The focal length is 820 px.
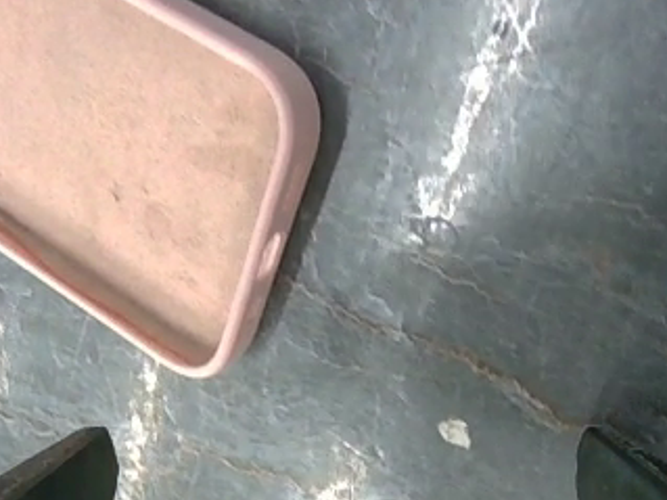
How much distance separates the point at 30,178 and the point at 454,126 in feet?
0.38

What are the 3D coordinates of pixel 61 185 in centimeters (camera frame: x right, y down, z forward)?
(-6.7, -1.6, 20.6)

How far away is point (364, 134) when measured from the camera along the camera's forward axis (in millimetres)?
159

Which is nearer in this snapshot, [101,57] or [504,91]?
[504,91]

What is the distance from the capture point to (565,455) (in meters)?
0.15

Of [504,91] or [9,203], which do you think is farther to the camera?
[9,203]

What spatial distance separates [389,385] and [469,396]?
0.02 metres

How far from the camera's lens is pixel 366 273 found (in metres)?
0.17

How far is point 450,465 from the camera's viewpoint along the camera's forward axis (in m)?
0.17

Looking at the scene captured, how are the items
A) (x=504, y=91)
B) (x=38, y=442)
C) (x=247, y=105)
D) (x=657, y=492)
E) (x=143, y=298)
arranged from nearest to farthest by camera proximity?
1. (x=657, y=492)
2. (x=504, y=91)
3. (x=247, y=105)
4. (x=143, y=298)
5. (x=38, y=442)

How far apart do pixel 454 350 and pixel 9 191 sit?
12.6cm

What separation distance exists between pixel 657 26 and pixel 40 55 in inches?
5.43

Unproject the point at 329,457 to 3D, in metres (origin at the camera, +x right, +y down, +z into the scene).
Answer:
(-0.001, 0.047, 0.184)

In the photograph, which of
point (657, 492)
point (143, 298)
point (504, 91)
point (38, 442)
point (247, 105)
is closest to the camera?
point (657, 492)

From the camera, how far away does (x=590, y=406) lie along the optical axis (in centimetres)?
14.8

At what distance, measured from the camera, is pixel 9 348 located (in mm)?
237

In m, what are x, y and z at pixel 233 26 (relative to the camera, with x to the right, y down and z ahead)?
(-0.019, -0.043, 0.164)

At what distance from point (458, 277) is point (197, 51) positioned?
0.230 ft

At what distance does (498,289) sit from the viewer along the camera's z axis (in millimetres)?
152

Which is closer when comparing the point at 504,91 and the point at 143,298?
the point at 504,91

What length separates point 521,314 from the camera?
0.493ft

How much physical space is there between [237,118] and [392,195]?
1.45 inches

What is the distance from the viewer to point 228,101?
0.560 ft
